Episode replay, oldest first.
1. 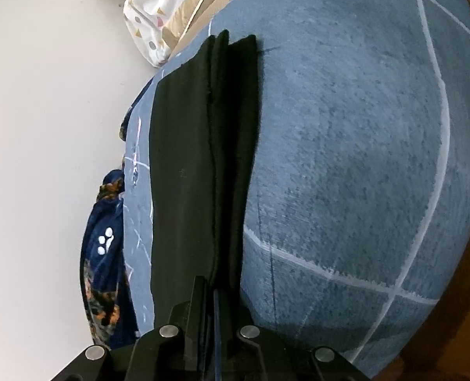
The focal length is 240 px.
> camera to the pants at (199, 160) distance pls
4.4 in
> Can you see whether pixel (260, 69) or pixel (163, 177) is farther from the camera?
Pixel (163, 177)
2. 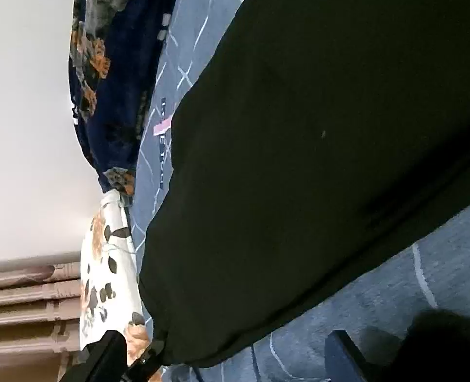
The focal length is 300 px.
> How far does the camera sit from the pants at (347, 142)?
4.8 in
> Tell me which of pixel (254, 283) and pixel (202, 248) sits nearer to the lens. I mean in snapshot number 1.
Pixel (254, 283)
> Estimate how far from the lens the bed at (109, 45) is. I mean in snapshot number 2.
16.5 in
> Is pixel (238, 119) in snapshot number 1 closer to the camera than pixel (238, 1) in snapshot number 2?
Yes
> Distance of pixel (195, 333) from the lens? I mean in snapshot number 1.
2.9 in
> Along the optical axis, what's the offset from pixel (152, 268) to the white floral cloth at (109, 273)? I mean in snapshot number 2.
15.4 in
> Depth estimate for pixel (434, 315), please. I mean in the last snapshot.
3.3 in
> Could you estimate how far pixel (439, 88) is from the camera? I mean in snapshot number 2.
3.2 in
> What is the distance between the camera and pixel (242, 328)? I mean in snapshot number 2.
8.2 in
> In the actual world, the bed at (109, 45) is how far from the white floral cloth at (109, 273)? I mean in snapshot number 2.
23.8 in
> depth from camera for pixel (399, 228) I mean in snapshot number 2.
4.1 in
